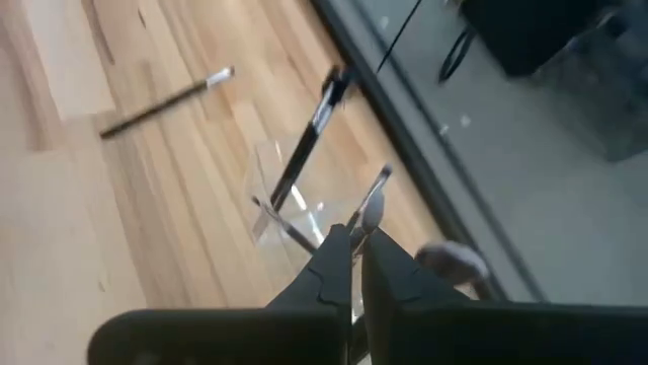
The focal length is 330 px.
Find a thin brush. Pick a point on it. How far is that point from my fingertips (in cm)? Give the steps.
Where the fingertips would meet: pixel (353, 241), depth ≈ 10.9 cm
Thin brush: pixel (200, 86), depth ≈ 32.2 cm
Forward = object depth - fingertip depth = 32.2 - 10.9 = 21.3 cm
Right of the fingertips ≈ -12.8 cm
Down from the fingertips ≈ -11.5 cm
Distance = √(forward² + right² + down²) = √(21.3² + (-12.8)² + (-11.5)²) = 27.4 cm
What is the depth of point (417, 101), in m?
1.725
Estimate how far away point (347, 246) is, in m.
0.087
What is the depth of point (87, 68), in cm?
28.9
